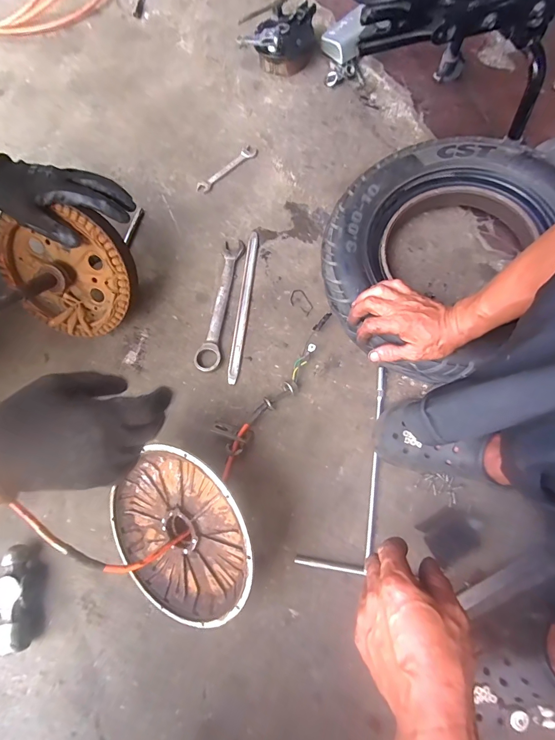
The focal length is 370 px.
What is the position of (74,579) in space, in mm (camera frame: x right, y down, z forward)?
(-277, 287, 500)

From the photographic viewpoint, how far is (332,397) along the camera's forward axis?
0.568 m

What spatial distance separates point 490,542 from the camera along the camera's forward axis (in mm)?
502

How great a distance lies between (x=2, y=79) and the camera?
81.4 cm

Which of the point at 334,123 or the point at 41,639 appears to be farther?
the point at 334,123

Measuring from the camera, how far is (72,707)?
0.459 meters

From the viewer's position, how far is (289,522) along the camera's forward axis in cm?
51.6

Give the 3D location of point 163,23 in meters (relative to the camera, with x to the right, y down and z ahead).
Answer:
(-0.274, -0.832, 0.877)

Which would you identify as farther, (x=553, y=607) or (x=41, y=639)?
(x=41, y=639)

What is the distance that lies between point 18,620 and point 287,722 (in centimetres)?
36.0

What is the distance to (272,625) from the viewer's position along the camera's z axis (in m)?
0.482

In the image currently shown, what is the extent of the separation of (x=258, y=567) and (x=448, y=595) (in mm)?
273

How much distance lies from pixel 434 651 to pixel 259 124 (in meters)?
0.856

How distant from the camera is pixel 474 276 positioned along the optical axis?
0.589 metres

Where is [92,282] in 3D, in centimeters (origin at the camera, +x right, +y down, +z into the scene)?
(-27.5, -13.0, 54.3)

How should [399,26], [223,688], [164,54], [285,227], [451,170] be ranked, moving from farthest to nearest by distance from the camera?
[164,54], [285,227], [451,170], [223,688], [399,26]

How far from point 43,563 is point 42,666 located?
12.2 cm

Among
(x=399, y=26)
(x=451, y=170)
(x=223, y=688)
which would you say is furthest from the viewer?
(x=451, y=170)

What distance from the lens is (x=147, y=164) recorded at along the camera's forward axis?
0.727 metres

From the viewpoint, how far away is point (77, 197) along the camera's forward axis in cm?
46.5

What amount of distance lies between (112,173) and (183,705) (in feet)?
2.874

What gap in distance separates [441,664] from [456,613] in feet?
0.131

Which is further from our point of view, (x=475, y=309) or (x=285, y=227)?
(x=285, y=227)
